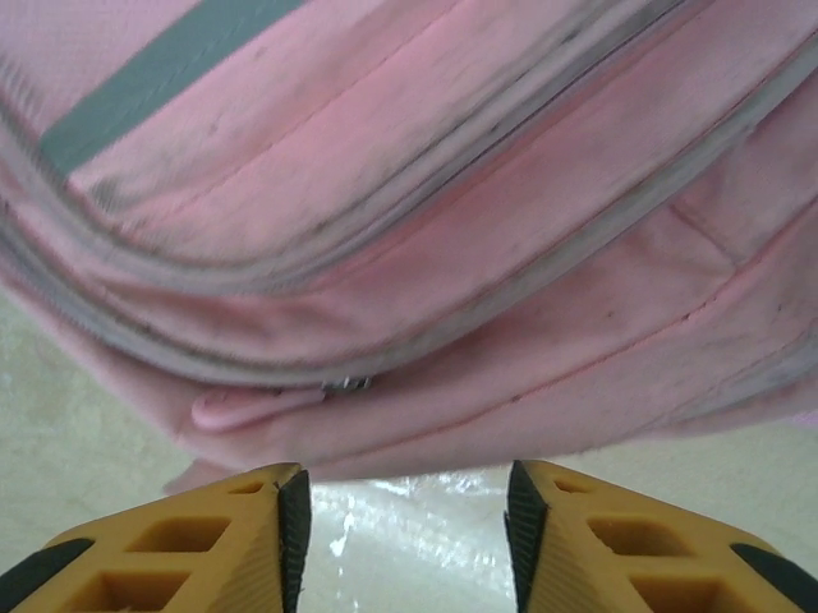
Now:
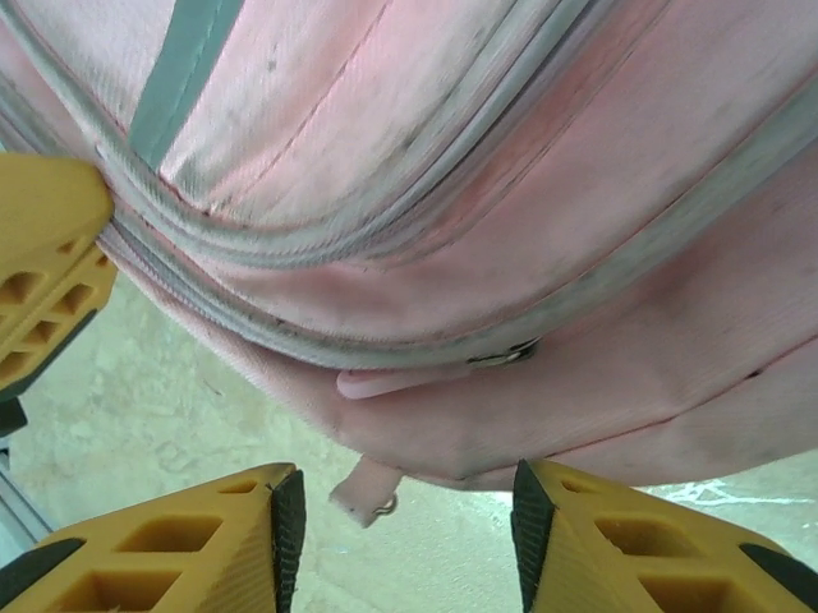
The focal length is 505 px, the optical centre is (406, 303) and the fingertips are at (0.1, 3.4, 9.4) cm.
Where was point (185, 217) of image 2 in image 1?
[96, 228]
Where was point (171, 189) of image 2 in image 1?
[80, 198]
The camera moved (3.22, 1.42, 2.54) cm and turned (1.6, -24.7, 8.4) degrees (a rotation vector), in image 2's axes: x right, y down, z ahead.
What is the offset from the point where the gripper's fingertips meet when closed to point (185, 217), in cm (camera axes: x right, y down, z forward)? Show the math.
In image 1: (96, 228)
Lens distortion: small
With the camera's turn undone = (96, 228) rotated by (-1.6, 24.7, -8.4) degrees = (340, 277)
Shift in x = 340 − 185 = 155 px
Pixels from centre = 340 − 406 = -66 px
Depth = (focal length × move right − pixels from centre × move ahead) ÷ shift = (505 × 3.22 − (-66) × 2.54) ÷ 155 = (1626.1 − (-167.64)) ÷ 155 = 1793.74 ÷ 155 = 11.6 cm
Right of the camera = (x − centre x) × depth ÷ focal length = (185 − 406) × 11.6 ÷ 505 = -5.1 cm
Down from the camera = (y − centre y) × depth ÷ focal length = (217 − 303) × 11.6 ÷ 505 = -2.0 cm
Offset = (right, down, depth) − fingertips = (-5.1, -2.0, 11.6) − (0.1, 3.4, 9.4) = (-5.2, -5.4, 2.2) cm
Between the fingers? no
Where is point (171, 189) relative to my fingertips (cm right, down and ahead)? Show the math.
In image 1: (80, 198)
Lens distortion: small
With the camera's turn undone = (80, 198) rotated by (-1.6, 24.7, -8.4) degrees = (325, 254)
Shift in x = 325 − 171 = 154 px
Pixels from centre = 325 − 406 = -81 px
Depth = (focal length × move right − pixels from centre × move ahead) ÷ shift = (505 × 3.22 − (-81) × 2.54) ÷ 154 = (1626.1 − (-205.74)) ÷ 154 = 1831.84 ÷ 154 = 11.9 cm
Right of the camera = (x − centre x) × depth ÷ focal length = (171 − 406) × 11.9 ÷ 505 = -5.5 cm
Down from the camera = (y − centre y) × depth ÷ focal length = (189 − 303) × 11.9 ÷ 505 = -2.7 cm
Offset = (right, down, depth) − fingertips = (-5.5, -2.7, 11.9) − (0.1, 3.4, 9.4) = (-5.6, -6.1, 2.5) cm
Between the fingers? no
